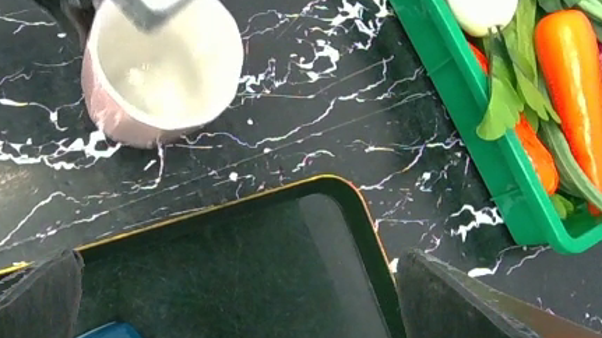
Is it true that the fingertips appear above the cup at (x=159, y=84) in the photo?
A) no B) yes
A)
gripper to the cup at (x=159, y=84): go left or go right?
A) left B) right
A)
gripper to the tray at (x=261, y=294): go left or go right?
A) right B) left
A)
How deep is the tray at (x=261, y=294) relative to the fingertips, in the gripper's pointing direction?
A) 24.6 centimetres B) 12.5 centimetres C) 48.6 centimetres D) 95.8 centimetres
B)
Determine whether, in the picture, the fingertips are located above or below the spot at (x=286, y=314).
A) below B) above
B)
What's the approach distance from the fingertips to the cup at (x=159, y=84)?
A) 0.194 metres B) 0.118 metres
A)
